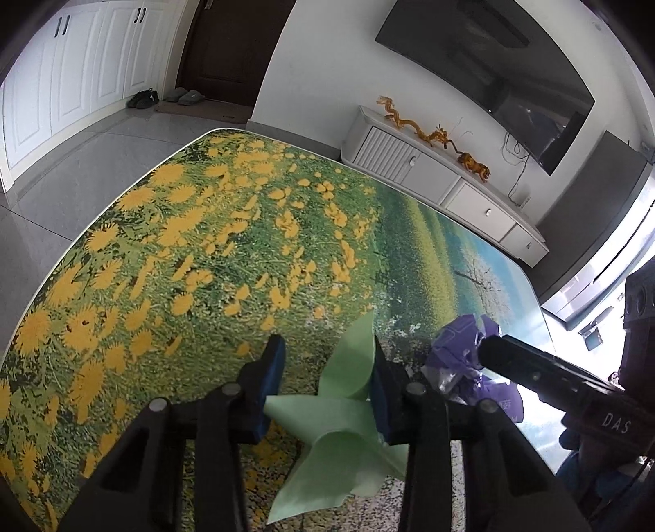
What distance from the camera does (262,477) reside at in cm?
8.4

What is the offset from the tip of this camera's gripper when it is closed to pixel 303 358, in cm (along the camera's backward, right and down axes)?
(-0.1, -1.1, 1.0)

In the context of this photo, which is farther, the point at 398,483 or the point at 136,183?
the point at 136,183

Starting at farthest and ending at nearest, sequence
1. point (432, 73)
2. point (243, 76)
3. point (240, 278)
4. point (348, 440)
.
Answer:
point (243, 76), point (432, 73), point (240, 278), point (348, 440)

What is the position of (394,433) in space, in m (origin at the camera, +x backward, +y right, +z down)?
(-0.064, 0.021, 0.048)

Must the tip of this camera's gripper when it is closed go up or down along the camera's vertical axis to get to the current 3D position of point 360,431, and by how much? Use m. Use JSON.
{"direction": "down", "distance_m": 0.022}

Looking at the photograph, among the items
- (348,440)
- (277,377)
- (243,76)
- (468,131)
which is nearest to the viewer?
(348,440)

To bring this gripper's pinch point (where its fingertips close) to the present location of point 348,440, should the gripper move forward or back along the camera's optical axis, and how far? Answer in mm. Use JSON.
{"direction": "back", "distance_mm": 55}

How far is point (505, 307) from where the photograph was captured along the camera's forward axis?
0.849 ft

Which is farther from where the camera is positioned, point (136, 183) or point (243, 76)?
point (243, 76)

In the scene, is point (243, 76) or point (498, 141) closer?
point (498, 141)

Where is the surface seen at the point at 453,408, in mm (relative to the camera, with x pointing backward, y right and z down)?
(-70, 45, 46)

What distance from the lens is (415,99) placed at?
1.096 meters

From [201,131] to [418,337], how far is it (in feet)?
5.228

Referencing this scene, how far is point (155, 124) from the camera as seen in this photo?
44.01 inches

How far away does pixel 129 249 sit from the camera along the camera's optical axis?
12.7 centimetres

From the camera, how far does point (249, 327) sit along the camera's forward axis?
0.431 feet

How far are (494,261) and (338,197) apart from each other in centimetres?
27.2

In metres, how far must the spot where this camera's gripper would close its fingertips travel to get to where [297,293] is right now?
0.040

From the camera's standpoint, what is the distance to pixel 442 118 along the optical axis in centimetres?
116.2

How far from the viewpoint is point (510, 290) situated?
295mm

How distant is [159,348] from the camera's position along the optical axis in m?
0.103

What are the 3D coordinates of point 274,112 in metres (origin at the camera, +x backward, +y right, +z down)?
(-1.257, -0.301, -0.980)

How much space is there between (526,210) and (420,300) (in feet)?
7.188

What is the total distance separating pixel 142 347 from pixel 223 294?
5.7 centimetres

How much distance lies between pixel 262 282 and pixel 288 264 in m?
0.025

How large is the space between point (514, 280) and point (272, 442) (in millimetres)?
408
